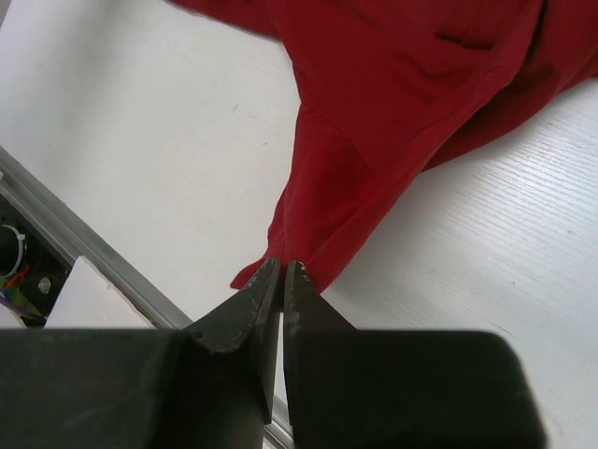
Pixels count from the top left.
Is the camera closer to point (363, 105) than to point (216, 239)?
Answer:
Yes
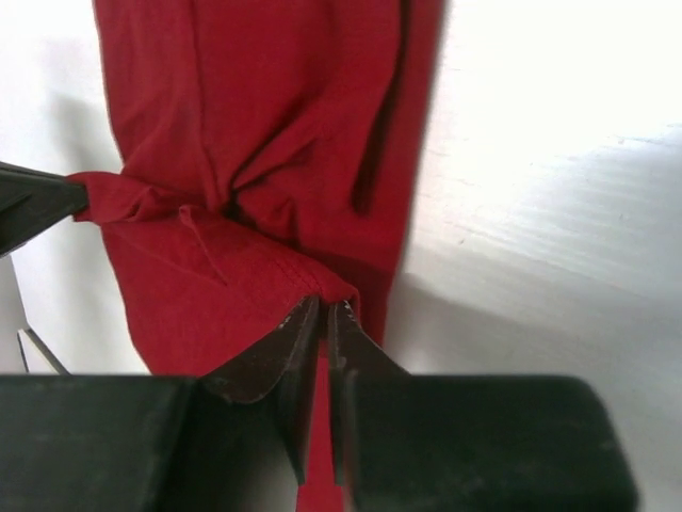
Is the camera closer to point (37, 54) than to point (174, 54)?
Answer:
No
